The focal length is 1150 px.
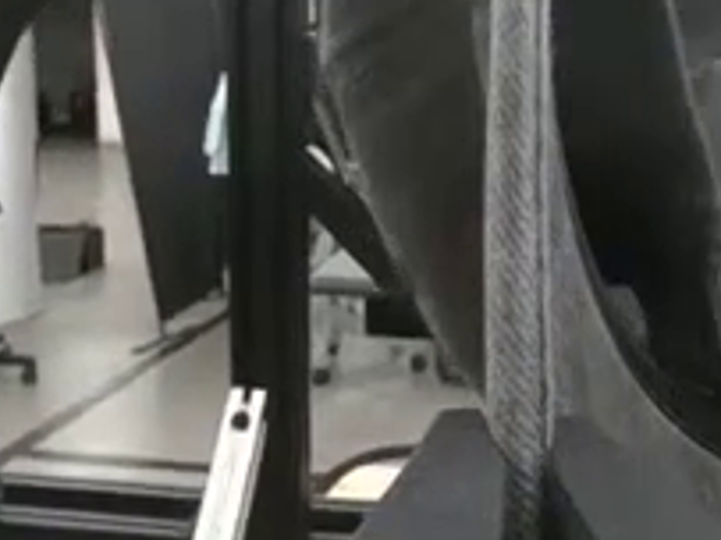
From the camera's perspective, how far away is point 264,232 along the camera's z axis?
60.6 cm

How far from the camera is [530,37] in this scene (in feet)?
0.360

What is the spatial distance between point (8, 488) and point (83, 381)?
3.260 meters

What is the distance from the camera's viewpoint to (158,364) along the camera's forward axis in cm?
414.0

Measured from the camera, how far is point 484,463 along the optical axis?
92mm

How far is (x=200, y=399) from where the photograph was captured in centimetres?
373.8

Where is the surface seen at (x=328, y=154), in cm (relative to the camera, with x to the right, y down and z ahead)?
(-1.6, -6.0, 60.1)

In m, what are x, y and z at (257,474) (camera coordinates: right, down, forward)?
(-0.055, 0.110, 0.627)

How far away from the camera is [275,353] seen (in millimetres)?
620

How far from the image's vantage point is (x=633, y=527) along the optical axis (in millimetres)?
79

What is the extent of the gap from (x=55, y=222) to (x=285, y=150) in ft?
15.073

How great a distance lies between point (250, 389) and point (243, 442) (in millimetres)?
31

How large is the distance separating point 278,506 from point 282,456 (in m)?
0.028

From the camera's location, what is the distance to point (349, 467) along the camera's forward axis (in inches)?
31.24

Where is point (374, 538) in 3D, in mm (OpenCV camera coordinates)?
(1, 18, 78)

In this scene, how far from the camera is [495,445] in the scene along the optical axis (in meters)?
0.096
